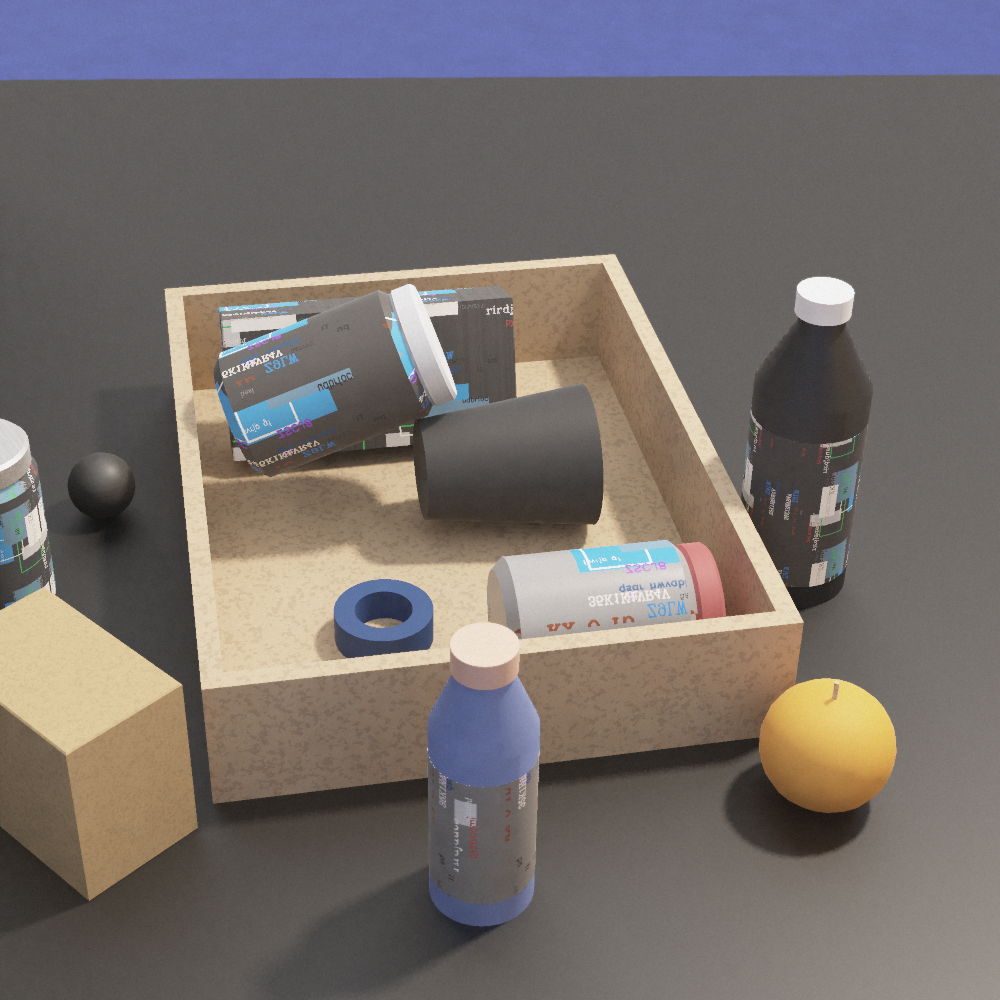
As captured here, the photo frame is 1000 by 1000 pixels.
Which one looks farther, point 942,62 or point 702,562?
point 942,62

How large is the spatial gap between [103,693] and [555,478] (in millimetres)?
320

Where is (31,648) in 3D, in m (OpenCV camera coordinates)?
(-0.221, 0.070, 0.883)

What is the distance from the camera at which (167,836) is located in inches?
35.51

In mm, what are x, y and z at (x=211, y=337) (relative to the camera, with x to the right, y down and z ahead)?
(-189, -107, 1224)

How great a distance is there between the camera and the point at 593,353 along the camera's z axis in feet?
4.223

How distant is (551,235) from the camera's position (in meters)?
1.443

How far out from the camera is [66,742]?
2.723ft

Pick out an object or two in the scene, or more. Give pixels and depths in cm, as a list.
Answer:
- cup [513, 461]: 106.9 cm
- jar [333, 380]: 104.9 cm

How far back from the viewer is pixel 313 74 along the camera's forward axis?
3340 mm

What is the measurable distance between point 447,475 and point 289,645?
133mm

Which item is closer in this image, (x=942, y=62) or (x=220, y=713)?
(x=220, y=713)

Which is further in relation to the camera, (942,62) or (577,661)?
(942,62)

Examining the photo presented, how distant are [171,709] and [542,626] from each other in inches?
7.75

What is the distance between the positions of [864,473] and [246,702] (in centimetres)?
46.6

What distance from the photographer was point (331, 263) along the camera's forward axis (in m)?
1.400

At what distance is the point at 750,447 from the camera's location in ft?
3.398

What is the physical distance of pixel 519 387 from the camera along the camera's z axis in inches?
49.36
